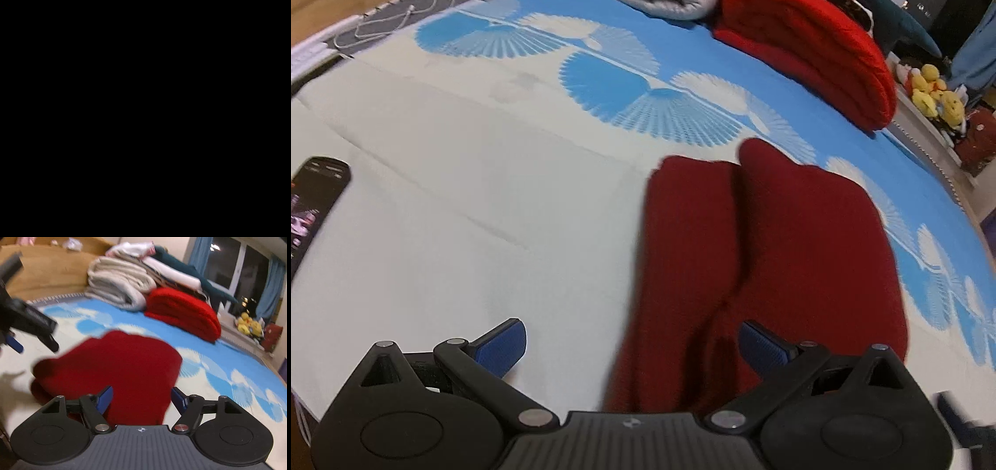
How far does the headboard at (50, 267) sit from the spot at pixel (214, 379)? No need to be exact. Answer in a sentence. Taking depth into account, the spot at pixel (214, 379) and the headboard at (50, 267) are 107 cm apart.
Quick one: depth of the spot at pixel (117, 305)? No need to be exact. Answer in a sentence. Relative to the camera, the spot at pixel (117, 305) sits at a depth of 84 cm.
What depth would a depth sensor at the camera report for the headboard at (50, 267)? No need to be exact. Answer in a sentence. The distance from the camera to the headboard at (50, 267) is 55 cm.
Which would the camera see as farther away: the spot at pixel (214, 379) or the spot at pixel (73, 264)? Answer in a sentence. Between the spot at pixel (73, 264) and the spot at pixel (214, 379), the one that lies farther from the camera is the spot at pixel (73, 264).
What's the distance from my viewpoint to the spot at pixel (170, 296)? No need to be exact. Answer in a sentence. In this image, the depth of the spot at pixel (170, 296) is roughly 72 cm.
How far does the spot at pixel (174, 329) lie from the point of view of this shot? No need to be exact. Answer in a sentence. The camera is separated from the spot at pixel (174, 329) by 78 cm.
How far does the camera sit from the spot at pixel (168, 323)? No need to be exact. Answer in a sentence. The spot at pixel (168, 323) appears at a camera distance of 81 cm.
